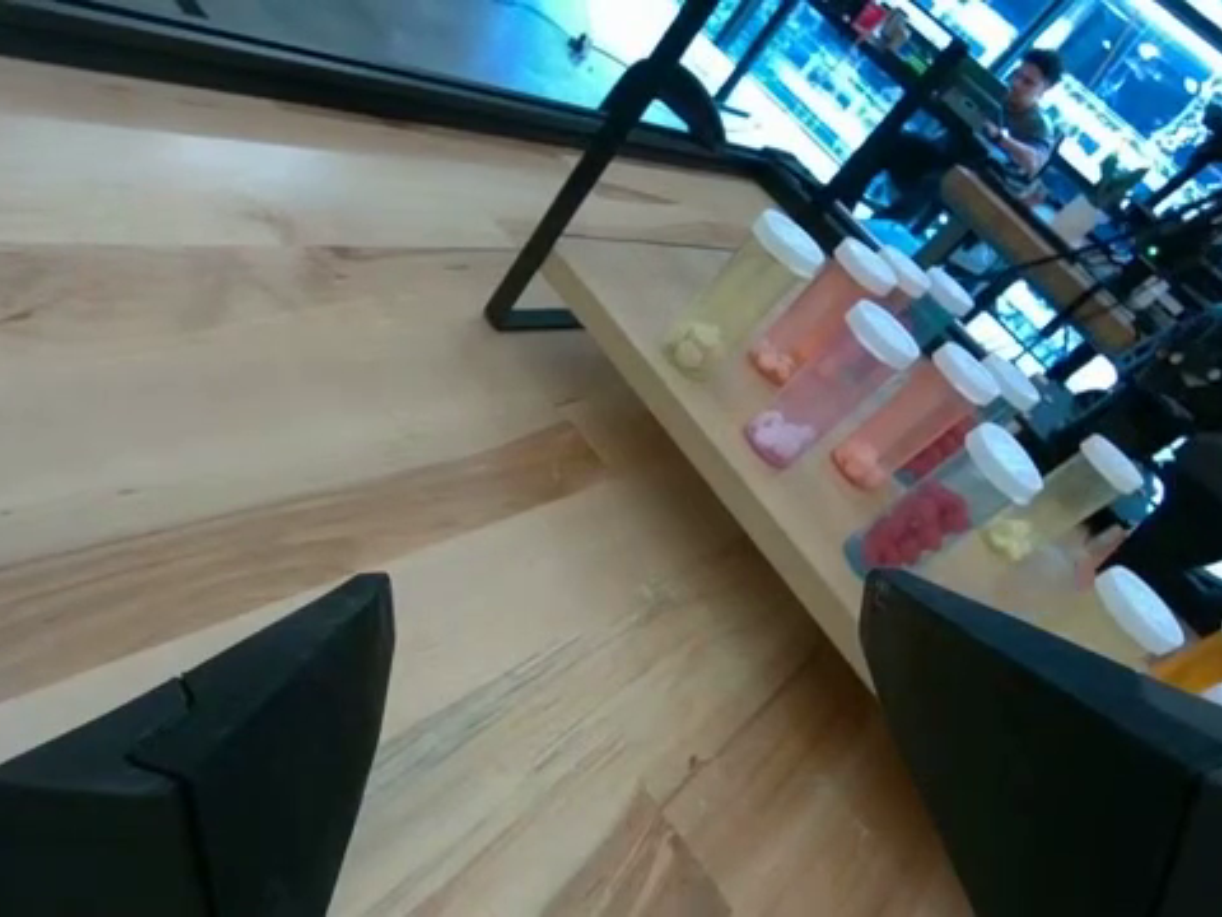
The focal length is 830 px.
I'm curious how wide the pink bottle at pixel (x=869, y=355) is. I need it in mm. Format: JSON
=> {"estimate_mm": 22}
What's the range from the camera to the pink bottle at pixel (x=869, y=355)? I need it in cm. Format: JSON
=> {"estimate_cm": 26.9}
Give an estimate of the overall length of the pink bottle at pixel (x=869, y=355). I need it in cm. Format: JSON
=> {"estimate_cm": 6.4}
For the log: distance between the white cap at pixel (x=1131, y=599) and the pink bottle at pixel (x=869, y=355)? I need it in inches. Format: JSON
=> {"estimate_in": 4.1}
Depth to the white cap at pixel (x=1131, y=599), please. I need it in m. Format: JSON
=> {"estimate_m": 0.236}
